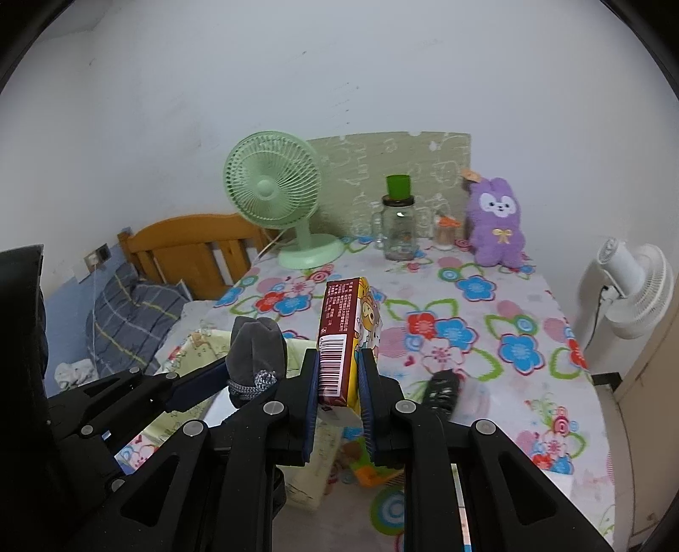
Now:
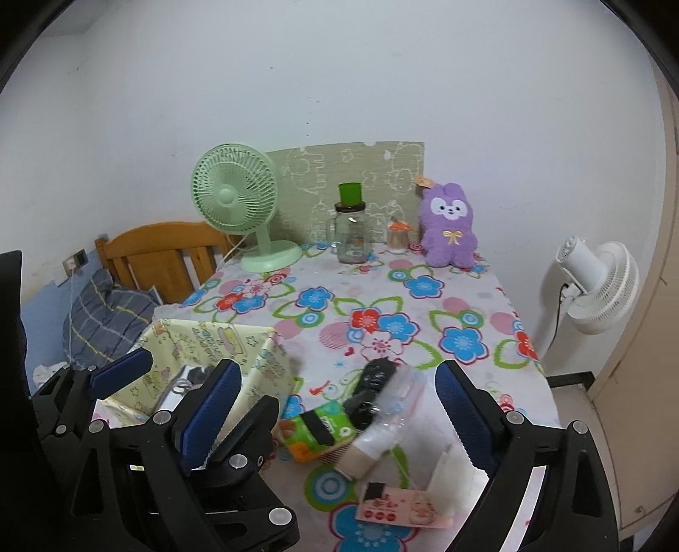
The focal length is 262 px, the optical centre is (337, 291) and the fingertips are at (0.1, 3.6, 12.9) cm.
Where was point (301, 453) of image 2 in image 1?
[368, 477]
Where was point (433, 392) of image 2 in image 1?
[497, 406]
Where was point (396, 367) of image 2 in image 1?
[460, 379]
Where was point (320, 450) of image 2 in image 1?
[389, 474]
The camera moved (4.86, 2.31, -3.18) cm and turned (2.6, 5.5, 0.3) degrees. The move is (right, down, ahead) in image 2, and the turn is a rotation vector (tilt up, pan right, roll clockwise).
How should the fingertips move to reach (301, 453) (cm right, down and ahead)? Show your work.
Match in image 1: (368, 477)
Lens distortion: too large to triangulate
Depth by eye ≈ 22.9 cm
Right of the camera ≈ -3.7 cm
Down from the camera ≈ 16.6 cm
Offset = (right, down, depth) - fingertips = (-3.7, 16.6, 22.9) - (0.1, 3.6, 12.9) = (-3.8, 13.0, 10.0) cm
Between the fingers? no
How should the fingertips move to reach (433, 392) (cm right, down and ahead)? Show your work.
Match in image 1: (497, 406)
Lens distortion: too large to triangulate
Depth by eye ≈ 29.8 cm
Right of the camera ≈ 12.2 cm
Down from the camera ≈ 12.8 cm
Offset = (right, down, depth) - fingertips = (12.2, 12.8, 29.8) - (0.1, 3.6, 12.9) = (12.1, 9.2, 16.9) cm
Between the fingers? no
